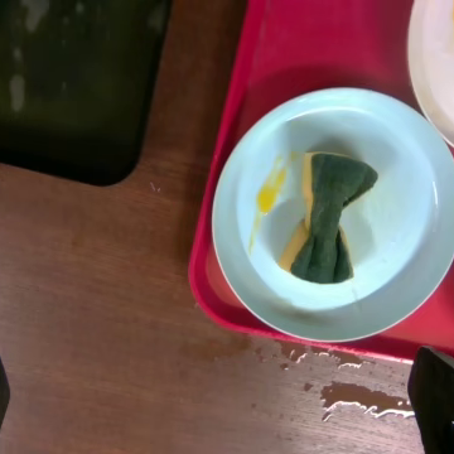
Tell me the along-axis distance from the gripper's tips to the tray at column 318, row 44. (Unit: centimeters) 25.6cm in the pointing direction.
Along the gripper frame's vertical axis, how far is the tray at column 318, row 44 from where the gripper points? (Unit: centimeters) You'd move 6.1cm up.
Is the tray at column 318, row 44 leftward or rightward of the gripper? I'm going with right.
